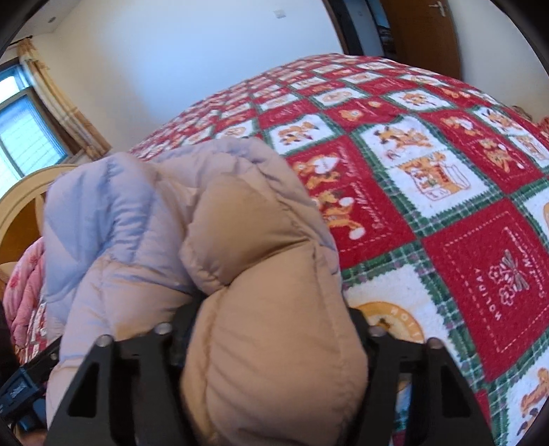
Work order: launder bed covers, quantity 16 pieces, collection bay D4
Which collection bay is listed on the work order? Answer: The work order lists collection bay D4.
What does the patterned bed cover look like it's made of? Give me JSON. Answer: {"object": "patterned bed cover", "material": "soft fabric, probably a plush or fleece-like textile"}
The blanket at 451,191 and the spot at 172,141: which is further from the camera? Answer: spot at 172,141
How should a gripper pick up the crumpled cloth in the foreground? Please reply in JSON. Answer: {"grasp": "pinch a raised fold", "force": "gentle but firm", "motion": "lift slowly so it doesn't drag the bedding along"}
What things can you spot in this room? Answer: I can see a bed with a patterned cover, a crumpled cloth, black gripper fingers, a window with a curtain, pale walls and a brown door.
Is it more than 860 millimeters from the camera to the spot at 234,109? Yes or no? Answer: No.
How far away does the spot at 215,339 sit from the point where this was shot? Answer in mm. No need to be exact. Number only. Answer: 65
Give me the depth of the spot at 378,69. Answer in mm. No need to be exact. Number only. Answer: 361
